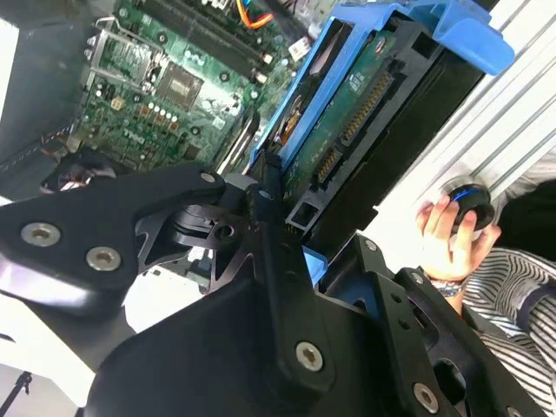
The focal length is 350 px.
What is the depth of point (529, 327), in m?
0.620
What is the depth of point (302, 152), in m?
0.140
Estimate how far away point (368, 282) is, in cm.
10.2
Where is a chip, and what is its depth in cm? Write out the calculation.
Position in the image: (180, 86)
Opposite edges: (163, 78), (196, 95)
Span in pixels = √((196 − 163)² + (95 − 78)²) = 37 px
True span ≈ 4.0 cm
Distance from the camera = focal length × true span / span in pixels = 350 × 4.0 / 37 = 37.8 cm
